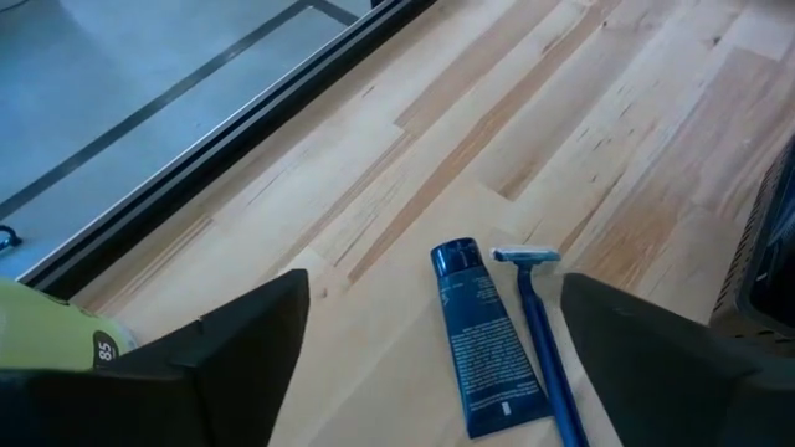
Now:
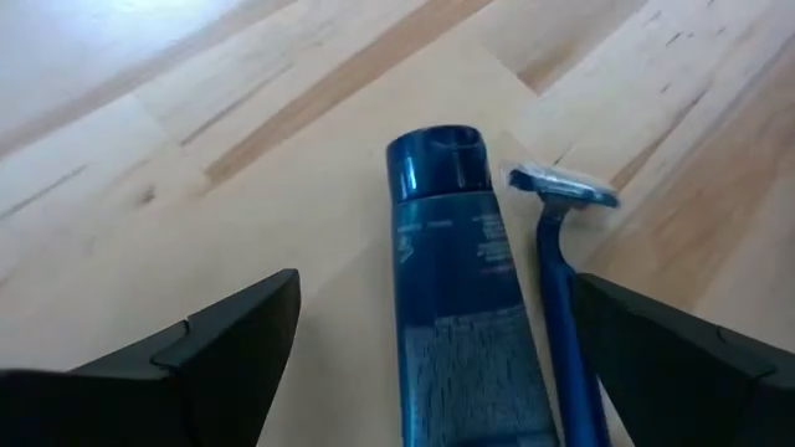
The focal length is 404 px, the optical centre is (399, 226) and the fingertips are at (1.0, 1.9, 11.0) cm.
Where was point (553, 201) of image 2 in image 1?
[521, 263]
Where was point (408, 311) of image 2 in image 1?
[451, 328]
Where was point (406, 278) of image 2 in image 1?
[447, 312]
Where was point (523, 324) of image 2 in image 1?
[508, 326]
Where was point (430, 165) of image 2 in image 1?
[450, 259]
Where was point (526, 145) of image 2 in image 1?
[508, 232]
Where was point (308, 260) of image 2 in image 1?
[402, 313]
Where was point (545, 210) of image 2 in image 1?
[519, 268]
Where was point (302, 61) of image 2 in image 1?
[382, 212]
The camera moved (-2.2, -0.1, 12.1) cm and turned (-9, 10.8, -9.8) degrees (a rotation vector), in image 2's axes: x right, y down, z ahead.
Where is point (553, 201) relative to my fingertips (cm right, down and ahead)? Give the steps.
Match in image 1: (521, 263)
Lens distortion: small
With the camera's turn undone = (521, 263) rotated by (9, -10.8, 9.8) degrees = (439, 212)
Disparity in x = 439 - 553 = -114 px
Pixels from centre = 439 - 399 = 40 px
Depth = (focal length · move right - pixels from centre · move ahead) / disparity = (404 · (-2.2) - 40 · 12.1) / (-114) = (-888.8 - 484) / (-114) = -1372.8 / (-114) = 12.0 cm
Right of the camera = (x - centre x) · depth / focal length = (553 - 399) · 12.0 / 404 = 4.6 cm
Down from the camera = (y - centre y) · depth / focal length = (201 - 226) · 12.0 / 404 = -0.7 cm
From the fingertips = (right, down, depth) - fingertips = (4.6, -0.7, 12.0) - (1.0, 1.9, 11.0) = (3.6, -2.6, 1.0) cm
Would closing now pinch that exact spot? no
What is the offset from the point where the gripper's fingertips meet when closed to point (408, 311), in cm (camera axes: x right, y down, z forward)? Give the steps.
Match in image 1: (451, 328)
Lens distortion: small
With the camera's turn undone = (451, 328) rotated by (9, -10.8, 9.8) degrees = (362, 263)
Disparity in y = 263 - 311 = -48 px
Pixels from centre = 263 - 226 = 37 px
Depth = (focal length · move down - pixels from centre · move ahead) / disparity = (404 · (-0.1) - 37 · 12.1) / (-48) = (-40.4 - 447.7) / (-48) = -488.1 / (-48) = 10.2 cm
Right of the camera = (x - centre x) · depth / focal length = (408 - 399) · 10.2 / 404 = 0.2 cm
Down from the camera = (y - centre y) · depth / focal length = (311 - 226) · 10.2 / 404 = 2.1 cm
From the fingertips = (right, down, depth) - fingertips = (0.2, 2.1, 10.2) - (1.0, 1.9, 11.0) = (-0.8, 0.2, -0.8) cm
Would closing now pinch that exact spot? yes
